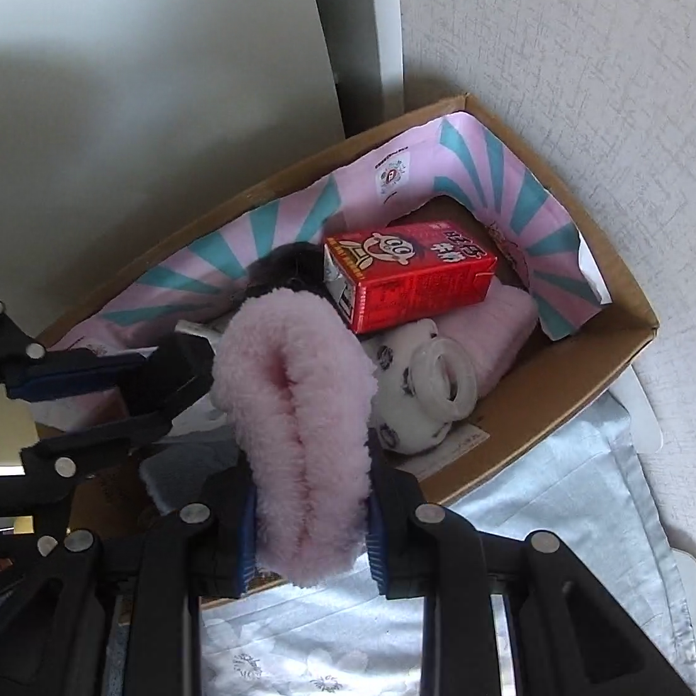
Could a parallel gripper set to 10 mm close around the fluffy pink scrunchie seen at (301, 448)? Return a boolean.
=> false
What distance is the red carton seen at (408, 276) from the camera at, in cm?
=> about 17.6 cm
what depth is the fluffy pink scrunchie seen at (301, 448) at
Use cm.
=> about 9.0 cm
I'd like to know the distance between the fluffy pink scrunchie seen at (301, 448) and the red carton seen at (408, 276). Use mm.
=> about 113 mm
